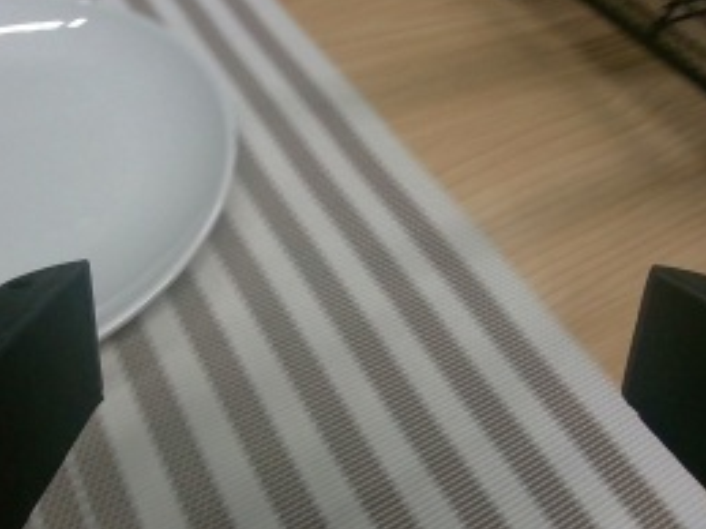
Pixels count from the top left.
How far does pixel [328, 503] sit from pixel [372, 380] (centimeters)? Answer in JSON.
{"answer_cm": 4.1}
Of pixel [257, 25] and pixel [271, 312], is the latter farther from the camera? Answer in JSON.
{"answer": false}
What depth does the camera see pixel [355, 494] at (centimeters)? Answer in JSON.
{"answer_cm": 17.1}
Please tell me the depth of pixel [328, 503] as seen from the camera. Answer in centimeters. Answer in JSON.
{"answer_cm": 16.9}
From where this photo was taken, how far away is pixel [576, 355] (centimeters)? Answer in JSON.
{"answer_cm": 20.7}
